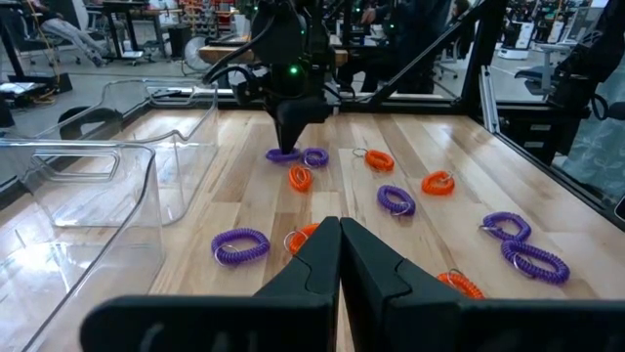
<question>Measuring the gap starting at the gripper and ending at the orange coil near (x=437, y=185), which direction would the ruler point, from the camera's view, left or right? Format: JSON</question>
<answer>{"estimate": "right"}</answer>
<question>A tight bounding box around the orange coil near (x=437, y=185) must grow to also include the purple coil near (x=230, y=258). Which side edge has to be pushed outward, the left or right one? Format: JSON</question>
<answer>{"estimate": "left"}</answer>
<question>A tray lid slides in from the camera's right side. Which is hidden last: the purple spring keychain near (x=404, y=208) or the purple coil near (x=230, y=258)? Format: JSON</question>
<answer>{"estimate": "the purple coil"}</answer>
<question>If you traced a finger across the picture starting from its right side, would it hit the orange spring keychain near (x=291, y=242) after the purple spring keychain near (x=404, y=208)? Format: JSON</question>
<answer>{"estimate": "yes"}</answer>
